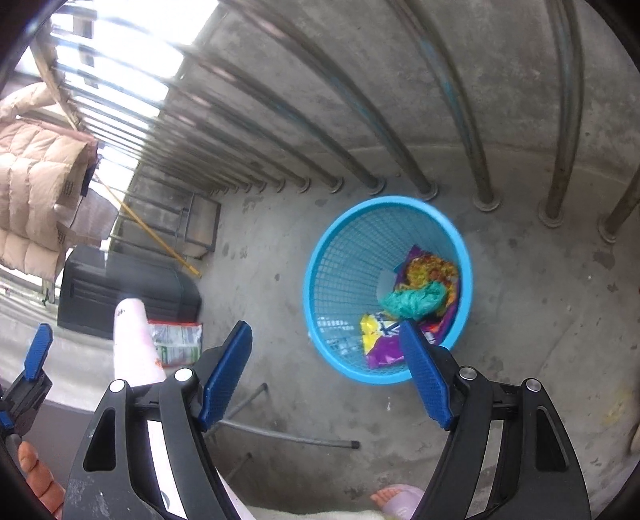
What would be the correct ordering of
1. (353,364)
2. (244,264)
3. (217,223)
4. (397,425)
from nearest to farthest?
1. (353,364)
2. (397,425)
3. (244,264)
4. (217,223)

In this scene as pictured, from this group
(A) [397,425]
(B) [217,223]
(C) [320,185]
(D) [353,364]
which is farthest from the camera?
(B) [217,223]

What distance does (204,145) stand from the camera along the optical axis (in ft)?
2.358

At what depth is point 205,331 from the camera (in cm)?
102.7

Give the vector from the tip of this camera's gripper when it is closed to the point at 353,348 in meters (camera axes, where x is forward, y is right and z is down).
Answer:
(0.202, 0.039, 0.085)

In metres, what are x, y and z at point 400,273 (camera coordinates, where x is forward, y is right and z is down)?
(0.407, 0.128, 0.020)

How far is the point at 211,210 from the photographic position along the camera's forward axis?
47.76 inches

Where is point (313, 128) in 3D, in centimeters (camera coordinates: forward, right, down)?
(42.2, -2.2, -25.6)

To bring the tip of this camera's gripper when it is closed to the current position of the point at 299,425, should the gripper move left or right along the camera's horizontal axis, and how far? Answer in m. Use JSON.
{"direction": "left", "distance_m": 0.070}

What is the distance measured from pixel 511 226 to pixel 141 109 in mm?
1056

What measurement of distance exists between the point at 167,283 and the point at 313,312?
1003mm

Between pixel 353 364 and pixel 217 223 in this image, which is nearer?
pixel 353 364

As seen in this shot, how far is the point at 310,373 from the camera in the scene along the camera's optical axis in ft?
1.864

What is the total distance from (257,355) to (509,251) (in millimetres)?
733

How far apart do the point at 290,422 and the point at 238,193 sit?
1.034 meters

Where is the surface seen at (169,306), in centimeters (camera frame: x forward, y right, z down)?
(98.9, -74.0, 20.9)

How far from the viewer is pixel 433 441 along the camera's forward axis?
319 millimetres

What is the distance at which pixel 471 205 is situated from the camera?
409 mm

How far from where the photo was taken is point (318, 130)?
42.8 cm

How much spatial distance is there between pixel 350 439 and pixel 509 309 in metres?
0.414

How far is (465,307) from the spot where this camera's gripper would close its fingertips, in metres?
0.179

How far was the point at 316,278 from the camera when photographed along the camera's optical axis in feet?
1.210

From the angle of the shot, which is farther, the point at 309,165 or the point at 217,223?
the point at 217,223

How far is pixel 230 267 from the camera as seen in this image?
98.5 cm

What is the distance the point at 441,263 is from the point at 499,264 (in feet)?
0.392

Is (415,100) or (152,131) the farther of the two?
(152,131)

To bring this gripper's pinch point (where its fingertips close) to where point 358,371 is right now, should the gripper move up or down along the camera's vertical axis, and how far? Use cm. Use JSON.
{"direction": "down", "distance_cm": 9.6}
